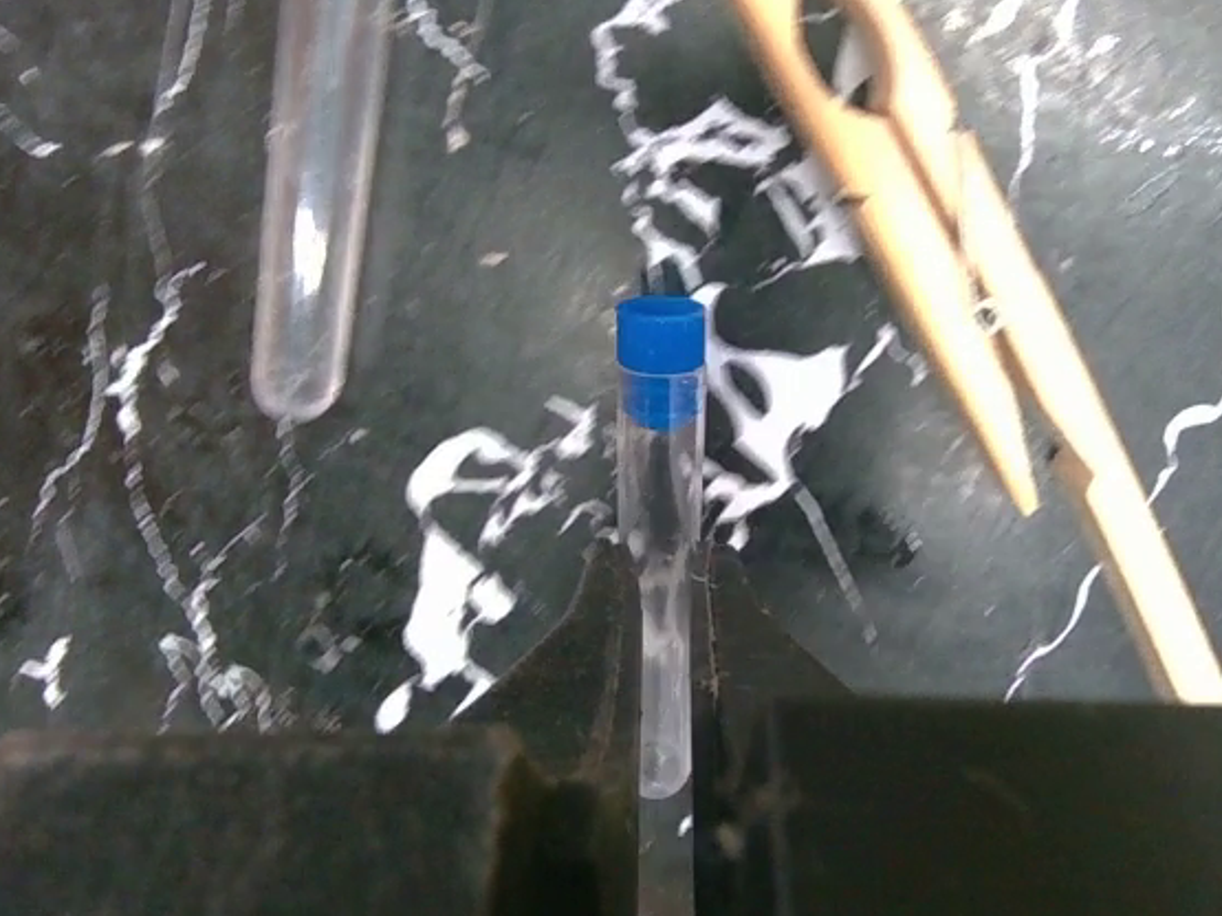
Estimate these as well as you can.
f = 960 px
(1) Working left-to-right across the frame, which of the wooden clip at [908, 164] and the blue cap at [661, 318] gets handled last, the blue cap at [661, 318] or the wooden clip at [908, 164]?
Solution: The wooden clip
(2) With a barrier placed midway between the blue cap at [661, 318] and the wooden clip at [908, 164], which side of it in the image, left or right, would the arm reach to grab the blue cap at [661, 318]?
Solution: Left
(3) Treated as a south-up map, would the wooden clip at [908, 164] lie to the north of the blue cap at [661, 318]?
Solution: No
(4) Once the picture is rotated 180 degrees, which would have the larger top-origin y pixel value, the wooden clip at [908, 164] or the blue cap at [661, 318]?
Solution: The wooden clip
